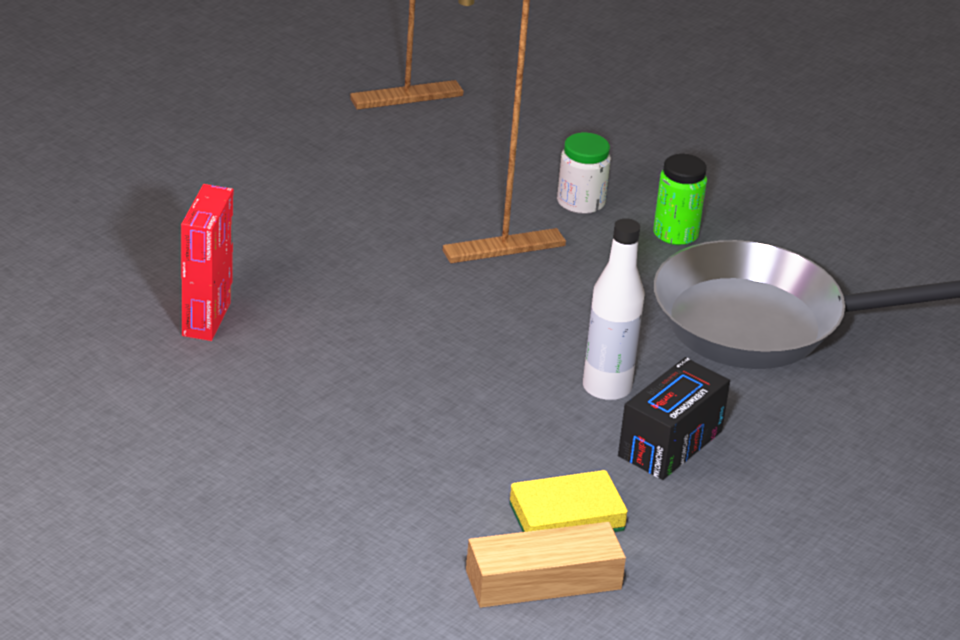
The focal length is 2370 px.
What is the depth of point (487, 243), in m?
3.069
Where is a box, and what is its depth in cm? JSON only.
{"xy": [207, 262], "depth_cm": 281.0}
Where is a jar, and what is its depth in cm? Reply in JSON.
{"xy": [584, 173], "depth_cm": 311.9}
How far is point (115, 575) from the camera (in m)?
2.528
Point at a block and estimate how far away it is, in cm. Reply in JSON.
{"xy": [545, 564], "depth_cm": 251.8}
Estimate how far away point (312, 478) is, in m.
2.681
